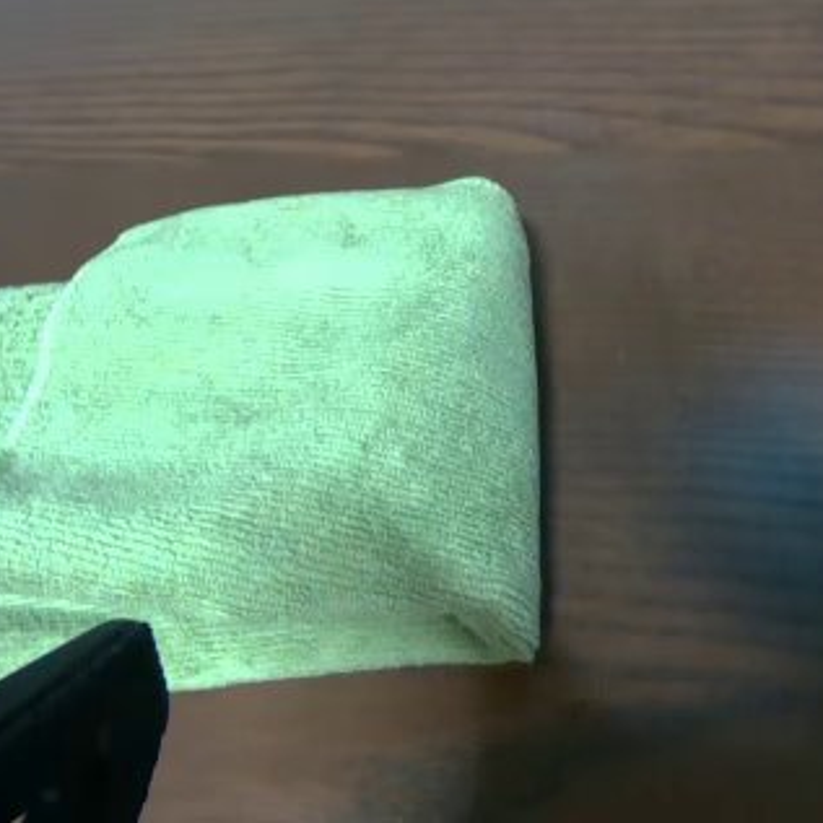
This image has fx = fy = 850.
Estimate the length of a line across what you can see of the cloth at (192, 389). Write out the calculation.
Physical size ≈ 12.6 cm
Endpoints: (177, 216), (218, 684)
Apparent size = √((218 - 177)² + (684 - 216)²) = 470 px
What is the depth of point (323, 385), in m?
0.201
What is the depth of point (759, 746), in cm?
18.1
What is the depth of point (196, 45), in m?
0.366
